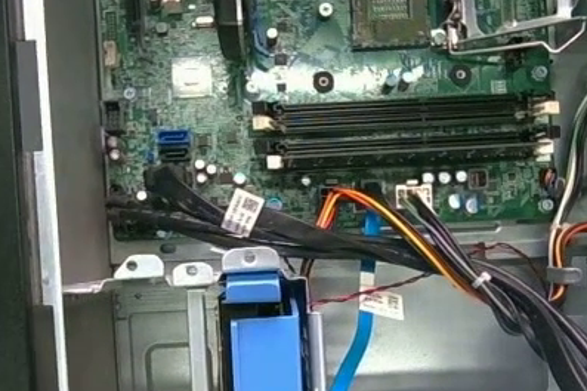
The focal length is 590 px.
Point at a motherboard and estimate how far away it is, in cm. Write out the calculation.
Location: (283, 61)
Edges: (102, 68), (549, 68)
Size in the image = 549 - 102 = 447 px
Actual size ~ 24.4 cm
Distance = focal length * actual size / size in the image = 590 * 24.4 / 447 = 32.2 cm
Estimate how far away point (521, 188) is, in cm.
32.2
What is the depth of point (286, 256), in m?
0.266
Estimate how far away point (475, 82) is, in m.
0.320
